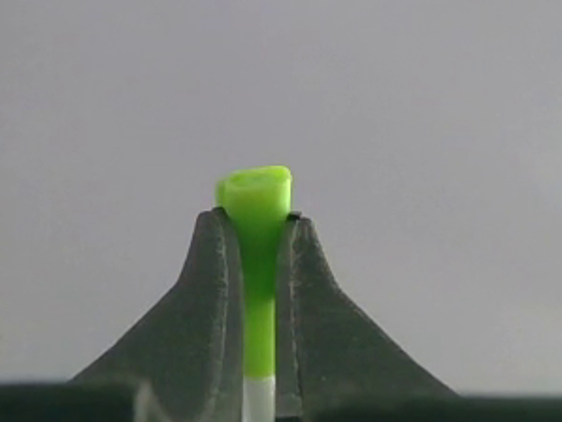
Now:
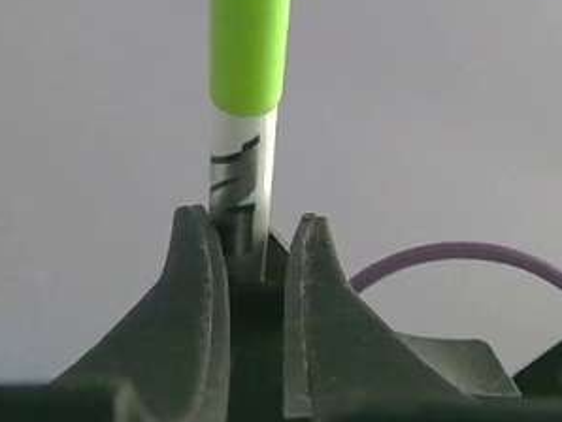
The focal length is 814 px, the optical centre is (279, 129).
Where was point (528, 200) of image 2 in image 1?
[501, 327]
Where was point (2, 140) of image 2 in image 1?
[9, 269]
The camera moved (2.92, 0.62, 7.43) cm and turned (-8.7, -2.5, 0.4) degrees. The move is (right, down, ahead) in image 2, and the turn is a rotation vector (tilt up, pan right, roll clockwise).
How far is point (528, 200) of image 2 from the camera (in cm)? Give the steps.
In image 1: (501, 327)
Lens distortion: small
Without the rotation = (501, 327) rotated by (8.7, 2.5, -0.4) degrees = (535, 200)
Parallax in x = 535 - 528 = 7 px, too small to triangulate
Depth ~ 82.4 cm
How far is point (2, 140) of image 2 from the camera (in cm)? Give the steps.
In image 1: (9, 269)
Lens distortion: small
Without the rotation = (9, 269) rotated by (8.7, 2.5, -0.4) degrees = (52, 145)
Parallax in x = 52 - 2 = 50 px
Pixels from centre = 52 - 279 = -227 px
Depth = (focal length * move right - pixels from centre * move ahead) / parallax = (814 * 2.92 - (-227) * 7.43) / 50 = (2376.88 - (-1686.61)) / 50 = 4063.49 / 50 = 81.3 cm
